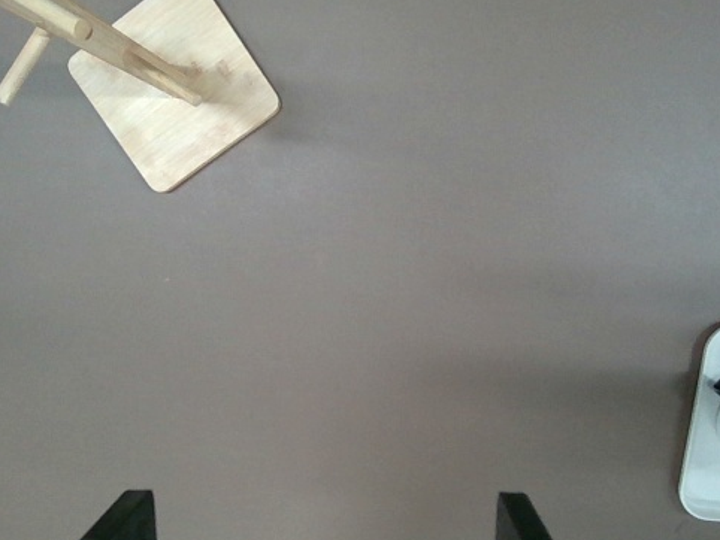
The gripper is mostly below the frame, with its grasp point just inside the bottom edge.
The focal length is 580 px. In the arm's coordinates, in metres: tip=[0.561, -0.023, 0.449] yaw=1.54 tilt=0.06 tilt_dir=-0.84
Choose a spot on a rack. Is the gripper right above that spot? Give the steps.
Rack: at (172, 84)
Spot straight below the gripper: (372, 308)
Gap right in the image ≈ -0.164 m
Gap up in the image ≈ 0.210 m
Image right, in the arm's axes = (cos(yaw), sin(yaw)) = (cos(1.54), sin(1.54)) = (0.031, 1.000)
Image up, in the arm's axes = (-sin(yaw), cos(yaw)) = (-1.000, 0.031)
Move = gap right × image right + gap up × image up = -0.164 × (0.031, 1.000) + 0.210 × (-1.000, 0.031) = (-0.215, -0.157) m
New position = tip + move = (0.561, -0.023) + (-0.215, -0.157) = (0.346, -0.180) m
Length of the move = √((-0.215)² + (-0.157)²) = 0.266 m
Lined up (within 0.02 m)? 0.266 ≥ 0.02, so no
